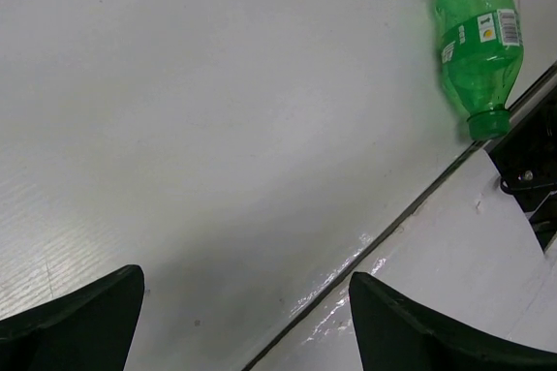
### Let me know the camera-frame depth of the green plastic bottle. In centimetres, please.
30.8 centimeters or so.

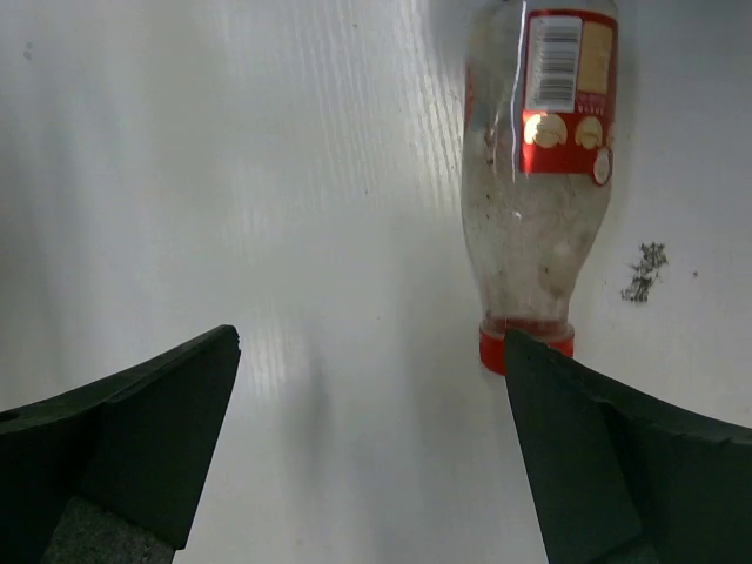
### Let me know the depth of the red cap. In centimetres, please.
20.1 centimeters or so.

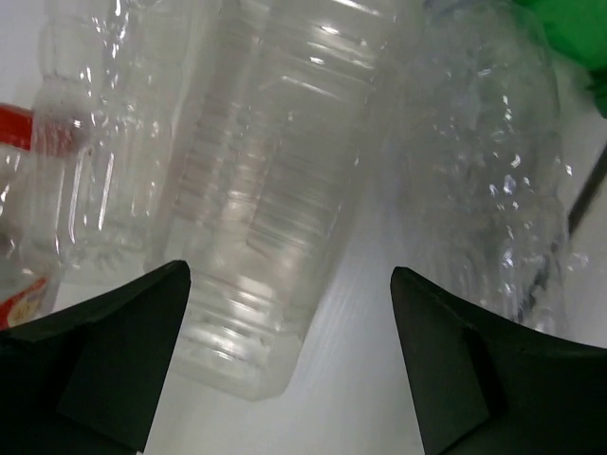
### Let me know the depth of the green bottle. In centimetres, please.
16.6 centimeters or so.

